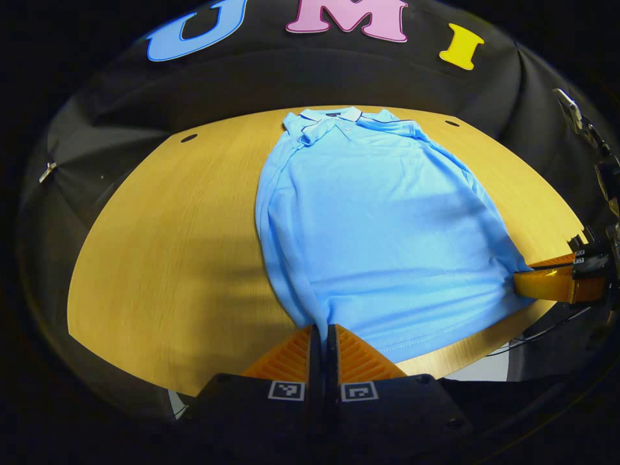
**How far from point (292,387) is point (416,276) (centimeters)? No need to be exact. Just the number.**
14

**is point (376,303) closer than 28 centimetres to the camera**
yes

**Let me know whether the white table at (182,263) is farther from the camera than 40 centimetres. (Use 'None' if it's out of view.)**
None

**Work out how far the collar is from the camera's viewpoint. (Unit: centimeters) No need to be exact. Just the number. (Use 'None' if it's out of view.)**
41

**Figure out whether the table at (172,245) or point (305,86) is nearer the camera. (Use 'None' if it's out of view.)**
table at (172,245)

